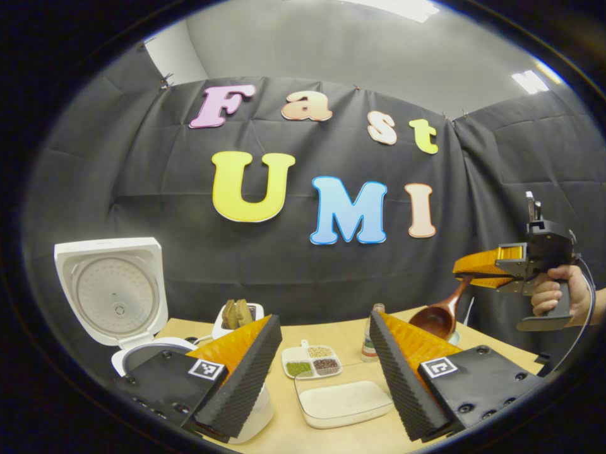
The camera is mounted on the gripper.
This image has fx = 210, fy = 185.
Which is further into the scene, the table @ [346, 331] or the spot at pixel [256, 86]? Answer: spot at pixel [256, 86]
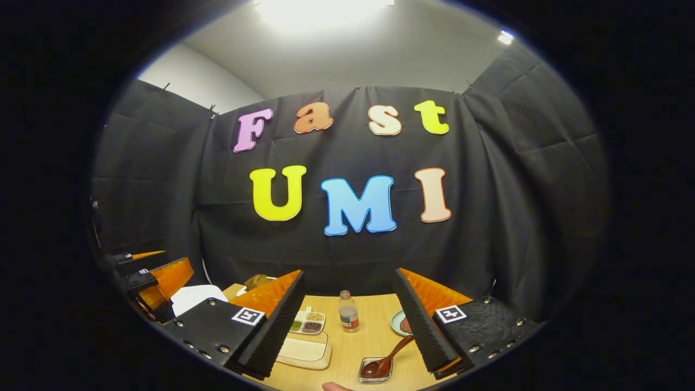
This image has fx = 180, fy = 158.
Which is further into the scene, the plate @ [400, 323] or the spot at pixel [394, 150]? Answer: spot at pixel [394, 150]
